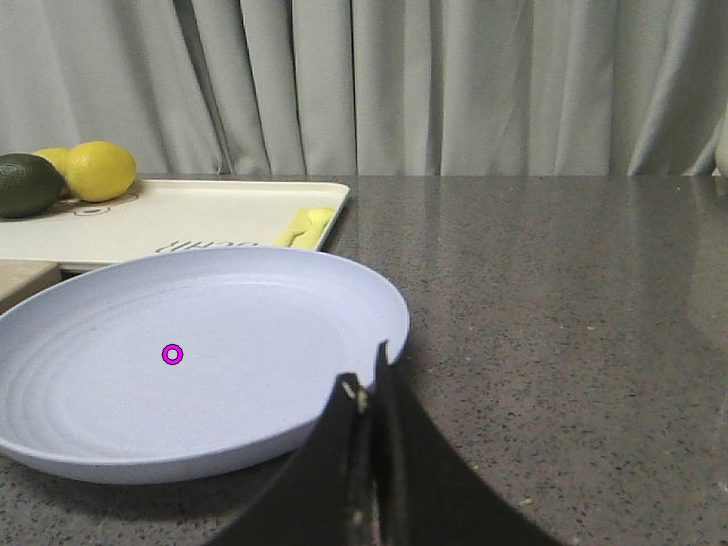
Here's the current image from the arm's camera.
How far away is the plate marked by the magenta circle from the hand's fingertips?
~23.7 cm

